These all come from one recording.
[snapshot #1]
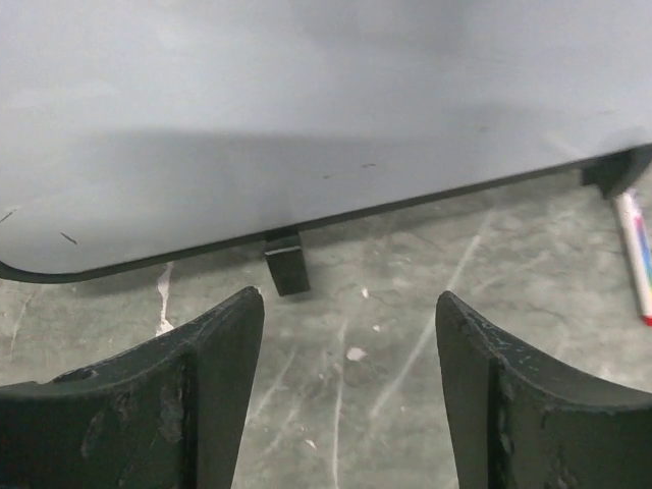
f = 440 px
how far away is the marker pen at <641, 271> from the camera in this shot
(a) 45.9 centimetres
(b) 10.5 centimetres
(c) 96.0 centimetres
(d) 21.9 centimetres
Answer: (d)
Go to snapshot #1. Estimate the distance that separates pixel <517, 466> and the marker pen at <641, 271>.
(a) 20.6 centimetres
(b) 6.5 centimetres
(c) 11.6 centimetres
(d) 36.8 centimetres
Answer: (a)
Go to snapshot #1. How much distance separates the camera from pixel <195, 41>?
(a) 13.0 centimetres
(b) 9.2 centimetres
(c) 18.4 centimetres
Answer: (b)
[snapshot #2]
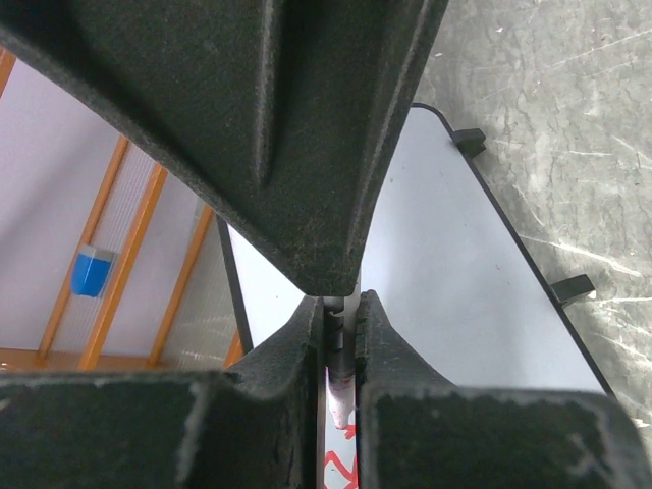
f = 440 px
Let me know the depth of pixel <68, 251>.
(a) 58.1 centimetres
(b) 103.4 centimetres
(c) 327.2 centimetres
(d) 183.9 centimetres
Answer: (a)
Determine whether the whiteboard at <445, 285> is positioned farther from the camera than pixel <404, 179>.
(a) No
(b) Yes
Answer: (a)
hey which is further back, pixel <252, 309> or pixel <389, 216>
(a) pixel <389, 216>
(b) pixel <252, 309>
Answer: (a)
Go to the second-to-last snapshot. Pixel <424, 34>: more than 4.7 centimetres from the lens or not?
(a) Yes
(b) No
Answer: (a)
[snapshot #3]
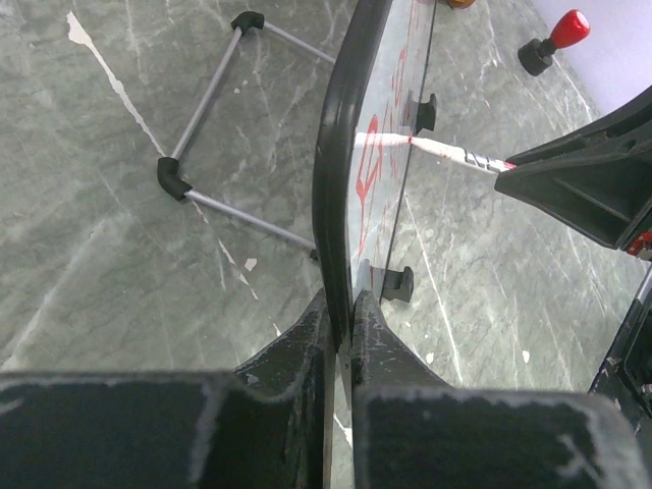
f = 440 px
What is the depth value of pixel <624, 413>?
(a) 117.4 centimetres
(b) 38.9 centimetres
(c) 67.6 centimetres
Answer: (b)
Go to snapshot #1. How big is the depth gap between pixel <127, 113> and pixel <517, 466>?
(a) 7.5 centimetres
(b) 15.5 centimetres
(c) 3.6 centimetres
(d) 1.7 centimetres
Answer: (c)
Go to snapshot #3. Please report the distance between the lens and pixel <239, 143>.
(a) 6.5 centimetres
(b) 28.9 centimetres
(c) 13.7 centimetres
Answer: (b)
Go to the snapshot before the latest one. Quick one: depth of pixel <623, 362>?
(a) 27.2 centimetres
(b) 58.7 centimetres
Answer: (a)
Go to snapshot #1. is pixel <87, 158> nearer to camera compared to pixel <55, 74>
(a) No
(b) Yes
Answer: (a)
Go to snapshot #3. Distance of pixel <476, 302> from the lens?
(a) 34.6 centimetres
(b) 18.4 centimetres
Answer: (a)
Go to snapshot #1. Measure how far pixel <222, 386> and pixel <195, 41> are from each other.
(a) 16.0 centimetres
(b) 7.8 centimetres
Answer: (b)
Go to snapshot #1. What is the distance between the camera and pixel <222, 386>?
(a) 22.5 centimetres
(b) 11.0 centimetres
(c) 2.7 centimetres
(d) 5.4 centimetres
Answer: (b)
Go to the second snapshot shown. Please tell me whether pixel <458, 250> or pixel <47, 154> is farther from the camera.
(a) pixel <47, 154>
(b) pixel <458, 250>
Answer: (a)
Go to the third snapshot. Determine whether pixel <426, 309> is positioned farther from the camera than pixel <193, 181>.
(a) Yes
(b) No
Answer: (a)
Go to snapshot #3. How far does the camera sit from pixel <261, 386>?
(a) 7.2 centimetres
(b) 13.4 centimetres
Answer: (a)
